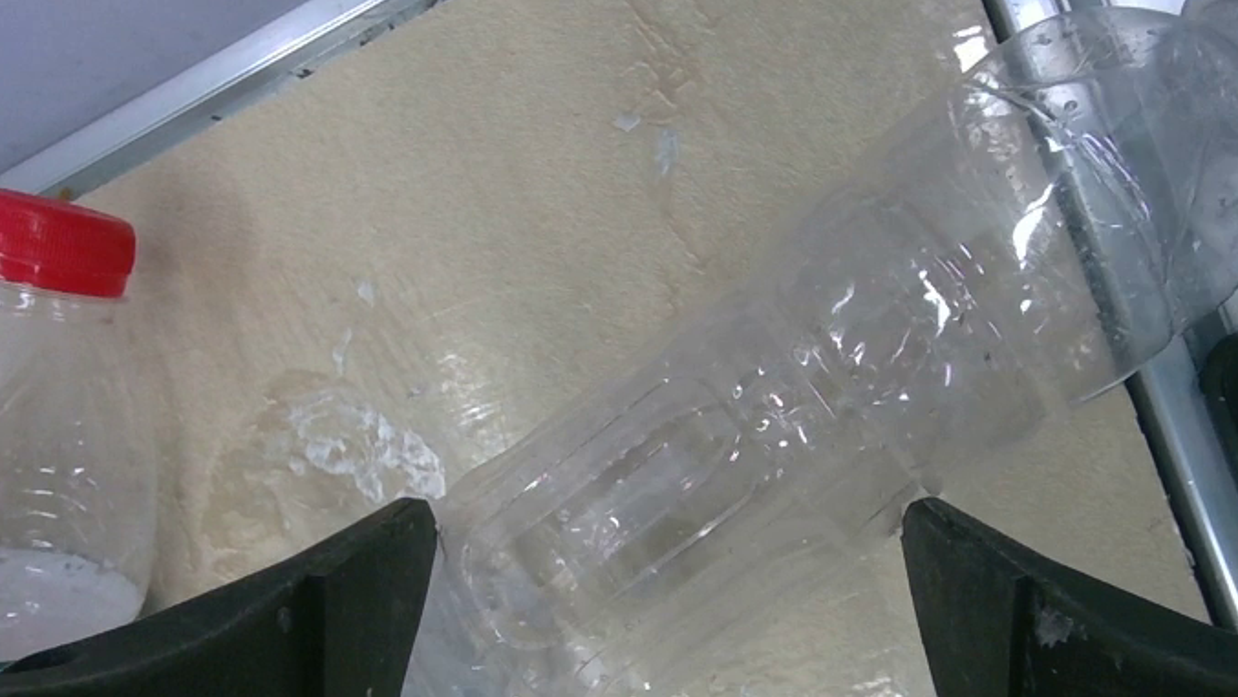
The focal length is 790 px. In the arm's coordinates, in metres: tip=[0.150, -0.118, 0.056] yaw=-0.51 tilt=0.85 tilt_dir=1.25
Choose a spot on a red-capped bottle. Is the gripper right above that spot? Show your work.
Red-capped bottle: pixel (15, 460)
Going straight down, the gripper lands at: (695, 497)
Error right in the picture: about -0.154 m
Error up in the picture: about 0.008 m
Picture right, in the arm's axes = (cos(yaw), sin(yaw)) = (cos(-0.51), sin(-0.51)) = (0.873, -0.488)
Picture up, in the arm's axes = (-sin(yaw), cos(yaw)) = (0.488, 0.873)
Move = error right * picture right + error up * picture up = -0.154 * (0.873, -0.488) + 0.008 * (0.488, 0.873) = (-0.131, 0.082) m
Goal = tip + move = (0.150, -0.118) + (-0.131, 0.082) = (0.019, -0.036) m
Distance to move = sqrt((-0.131)^2 + 0.082^2) = 0.155 m
Lined up (within 0.02 m)? 0.155 >= 0.02, so no
